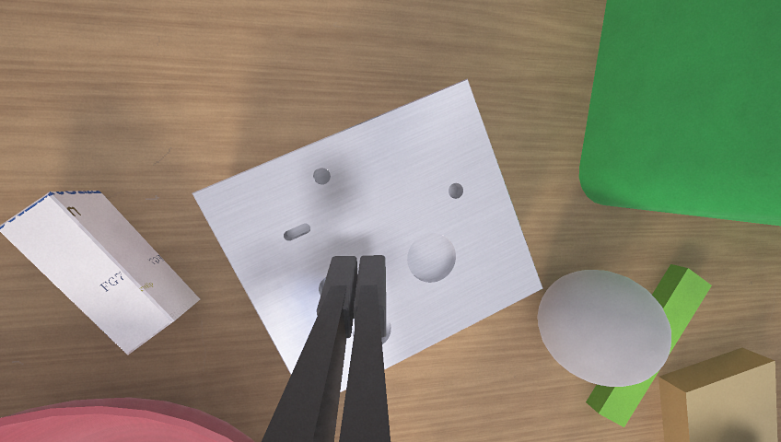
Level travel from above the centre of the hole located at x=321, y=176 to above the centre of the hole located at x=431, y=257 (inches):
2 inches
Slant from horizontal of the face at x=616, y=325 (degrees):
37°
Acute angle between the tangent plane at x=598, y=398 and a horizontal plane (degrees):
90°
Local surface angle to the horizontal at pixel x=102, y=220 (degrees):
90°
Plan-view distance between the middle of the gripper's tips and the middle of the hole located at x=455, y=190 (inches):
2 inches
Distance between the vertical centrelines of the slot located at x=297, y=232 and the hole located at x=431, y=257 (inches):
2 inches
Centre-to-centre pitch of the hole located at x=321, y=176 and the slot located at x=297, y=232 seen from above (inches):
1 inch
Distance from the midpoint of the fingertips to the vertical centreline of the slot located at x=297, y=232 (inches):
1 inch
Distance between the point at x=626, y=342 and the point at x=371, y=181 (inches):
5 inches
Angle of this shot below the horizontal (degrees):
78°
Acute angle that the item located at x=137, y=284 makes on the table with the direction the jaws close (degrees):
55°
